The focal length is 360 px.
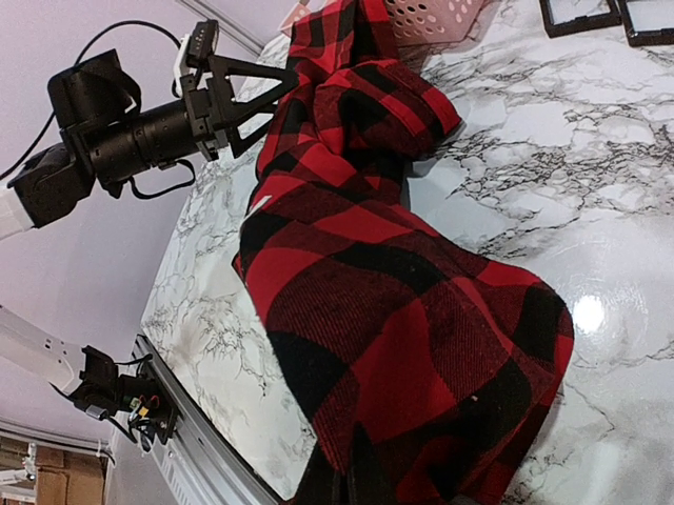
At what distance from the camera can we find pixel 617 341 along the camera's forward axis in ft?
0.48

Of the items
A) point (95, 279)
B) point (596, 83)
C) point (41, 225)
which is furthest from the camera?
point (95, 279)

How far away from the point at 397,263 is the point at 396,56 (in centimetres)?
27.6

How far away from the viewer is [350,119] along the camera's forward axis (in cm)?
27.0

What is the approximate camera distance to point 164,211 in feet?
2.33

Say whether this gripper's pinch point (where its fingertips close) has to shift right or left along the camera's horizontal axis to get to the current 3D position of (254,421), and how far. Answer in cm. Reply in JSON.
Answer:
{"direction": "left", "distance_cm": 8.2}

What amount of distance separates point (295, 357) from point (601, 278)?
0.563 ft

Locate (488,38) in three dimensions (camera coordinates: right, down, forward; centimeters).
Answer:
(14.3, -20.4, 28.2)

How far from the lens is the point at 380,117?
257 mm

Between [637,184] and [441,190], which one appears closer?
[637,184]

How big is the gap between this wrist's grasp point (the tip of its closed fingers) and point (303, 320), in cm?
3.6

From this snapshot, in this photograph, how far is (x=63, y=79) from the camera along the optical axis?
0.22 metres

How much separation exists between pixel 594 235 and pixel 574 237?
13mm

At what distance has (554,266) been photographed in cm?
18.5

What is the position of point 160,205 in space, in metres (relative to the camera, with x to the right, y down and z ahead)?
(-0.380, -0.097, 0.700)

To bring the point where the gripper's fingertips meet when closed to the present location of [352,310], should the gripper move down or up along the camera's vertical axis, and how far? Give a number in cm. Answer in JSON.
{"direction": "up", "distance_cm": 3.5}

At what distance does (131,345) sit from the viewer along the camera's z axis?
67.8cm

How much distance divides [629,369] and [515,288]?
0.08m

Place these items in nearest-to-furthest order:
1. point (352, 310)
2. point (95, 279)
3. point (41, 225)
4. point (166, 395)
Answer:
point (352, 310) → point (41, 225) → point (166, 395) → point (95, 279)

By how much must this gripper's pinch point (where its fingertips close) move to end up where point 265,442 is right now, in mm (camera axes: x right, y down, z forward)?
(-67, 122, 199)

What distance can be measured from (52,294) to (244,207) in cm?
47.0

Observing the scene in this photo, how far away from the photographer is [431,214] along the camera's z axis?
26.2cm

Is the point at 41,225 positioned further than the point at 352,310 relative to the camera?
Yes

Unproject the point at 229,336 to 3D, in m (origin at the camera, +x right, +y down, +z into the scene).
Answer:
(-0.126, 0.098, 0.394)

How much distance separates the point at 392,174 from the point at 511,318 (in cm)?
15.7

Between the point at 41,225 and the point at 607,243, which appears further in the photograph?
the point at 41,225

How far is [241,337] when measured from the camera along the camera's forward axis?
1.233 ft
